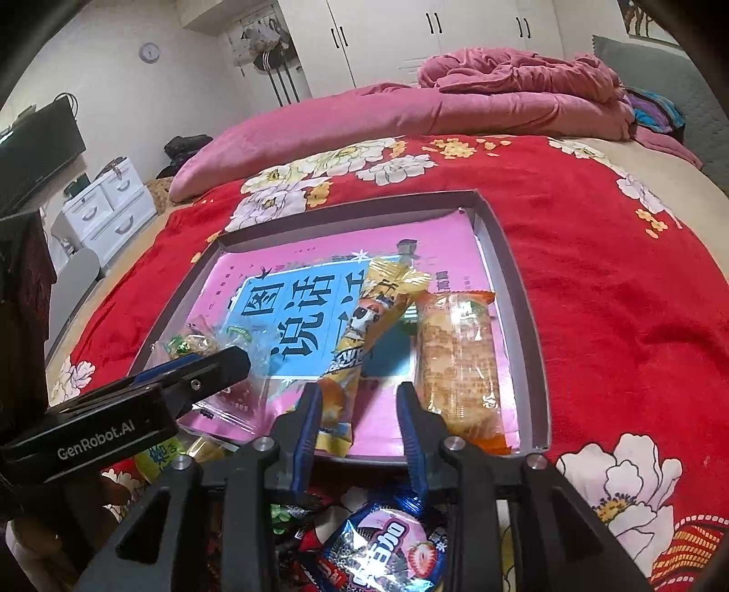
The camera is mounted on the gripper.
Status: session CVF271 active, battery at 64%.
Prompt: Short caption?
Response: Gripper over snacks on a bed

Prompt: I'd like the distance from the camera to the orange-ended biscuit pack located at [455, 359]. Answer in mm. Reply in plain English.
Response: 130 mm.

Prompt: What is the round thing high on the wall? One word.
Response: Clock

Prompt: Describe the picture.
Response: A black gripper is held over a shallow grey box containing wrapped snacks, on a red floral cloth in a bedroom, with more packets in front of the box.

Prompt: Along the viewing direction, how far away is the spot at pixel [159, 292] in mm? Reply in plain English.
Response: Looks like 314 mm.

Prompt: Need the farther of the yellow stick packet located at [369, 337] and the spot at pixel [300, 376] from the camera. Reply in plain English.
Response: It's the spot at pixel [300, 376].

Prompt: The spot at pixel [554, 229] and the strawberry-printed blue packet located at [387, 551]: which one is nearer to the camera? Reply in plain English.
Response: The strawberry-printed blue packet located at [387, 551], it seems.

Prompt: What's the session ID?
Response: CVF271

